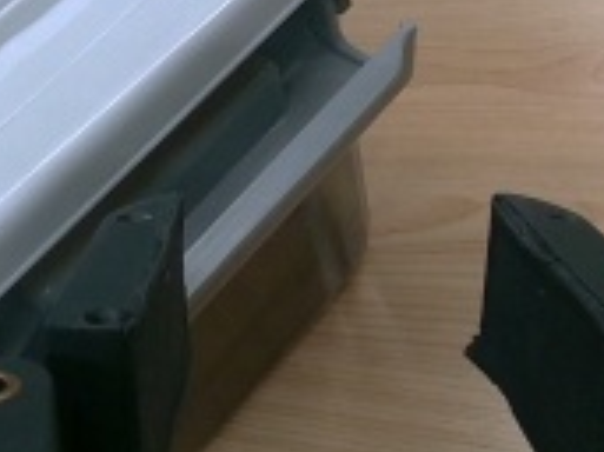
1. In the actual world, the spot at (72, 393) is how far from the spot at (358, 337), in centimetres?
roughly 15.6 cm
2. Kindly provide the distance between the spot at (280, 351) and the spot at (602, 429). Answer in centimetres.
roughly 15.5 cm
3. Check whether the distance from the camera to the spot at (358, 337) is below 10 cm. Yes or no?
no
